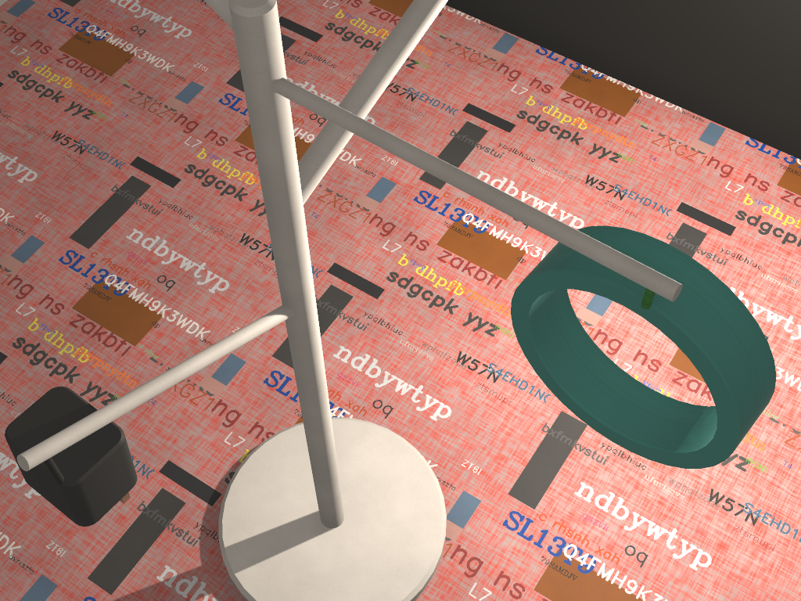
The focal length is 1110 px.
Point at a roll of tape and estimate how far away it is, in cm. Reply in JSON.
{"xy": [684, 320], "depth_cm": 34.2}
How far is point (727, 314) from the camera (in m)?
0.348
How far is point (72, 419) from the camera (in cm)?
45.2
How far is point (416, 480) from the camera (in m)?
0.756
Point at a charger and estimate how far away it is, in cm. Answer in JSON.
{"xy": [80, 465], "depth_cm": 44.0}
